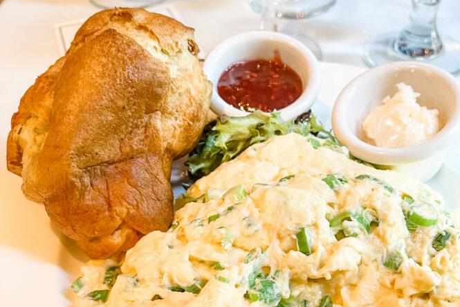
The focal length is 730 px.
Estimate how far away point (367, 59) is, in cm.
49.6
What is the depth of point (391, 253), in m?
0.312
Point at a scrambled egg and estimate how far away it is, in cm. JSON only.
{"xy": [285, 301], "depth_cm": 30.3}
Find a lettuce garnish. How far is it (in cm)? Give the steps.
Position in the image: (245, 136)
Edges: (187, 156), (318, 121)
Size in the image = √((318 - 187)² + (156 - 121)²) = 136 px
Physical size ≈ 7.0 cm
Depth = focal length × physical size / size in the image = 730 × 7.0 / 136 = 37.6 cm
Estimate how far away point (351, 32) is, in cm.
52.5
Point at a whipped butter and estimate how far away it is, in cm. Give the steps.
Position in the image: (401, 120)
Edges: (362, 127), (438, 113)
Size in the image = √((438 - 362)² + (127 - 113)²) = 77 px
Physical size ≈ 3.9 cm
Depth = focal length × physical size / size in the image = 730 × 3.9 / 77 = 37.0 cm
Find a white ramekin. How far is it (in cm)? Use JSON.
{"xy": [386, 86], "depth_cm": 39.5}
